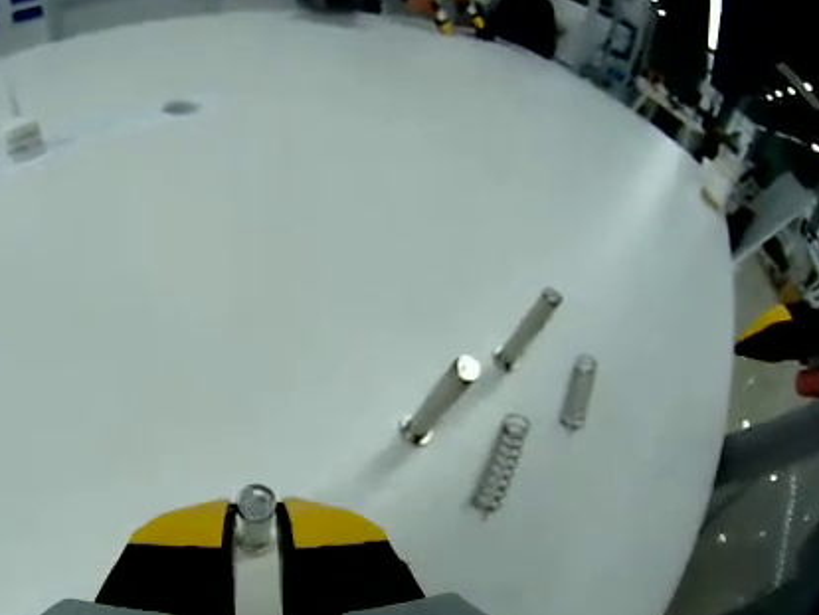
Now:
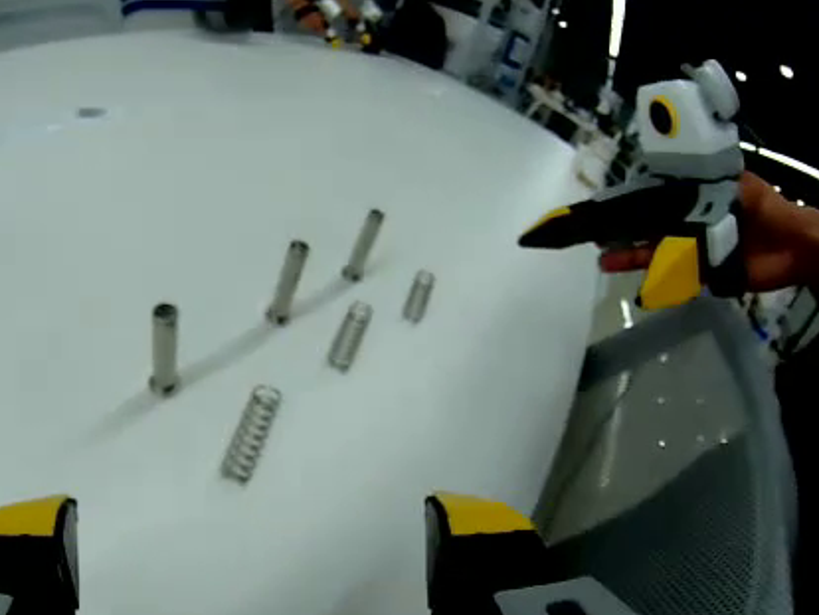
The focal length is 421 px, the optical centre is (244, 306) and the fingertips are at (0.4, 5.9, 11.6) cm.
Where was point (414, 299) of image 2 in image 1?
[575, 393]
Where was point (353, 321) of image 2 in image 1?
[507, 437]
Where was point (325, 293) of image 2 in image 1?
[472, 390]
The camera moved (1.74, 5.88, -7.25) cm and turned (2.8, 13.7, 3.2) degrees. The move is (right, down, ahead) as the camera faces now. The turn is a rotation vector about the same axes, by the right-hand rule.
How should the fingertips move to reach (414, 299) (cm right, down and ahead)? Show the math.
In image 1: (575, 393)
Lens distortion: too large to triangulate
Depth ≈ 29.3 cm
Right of the camera ≈ 12.5 cm
Down from the camera ≈ -0.5 cm
Offset = (right, down, depth) - fingertips = (12.5, -0.5, 29.3) - (0.4, 5.9, 11.6) = (12.1, -6.4, 17.7) cm
If I closed now, would that point be between the fingertips? no
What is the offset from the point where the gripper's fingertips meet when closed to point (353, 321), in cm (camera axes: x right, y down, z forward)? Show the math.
In image 1: (507, 437)
Lens distortion: too large to triangulate
Depth ≈ 26.3 cm
Right of the camera ≈ 7.0 cm
Down from the camera ≈ 0.9 cm
Offset = (right, down, depth) - fingertips = (7.0, 0.9, 26.3) - (0.4, 5.9, 11.6) = (6.6, -5.0, 14.7) cm
If I closed now, would that point be between the fingertips? no
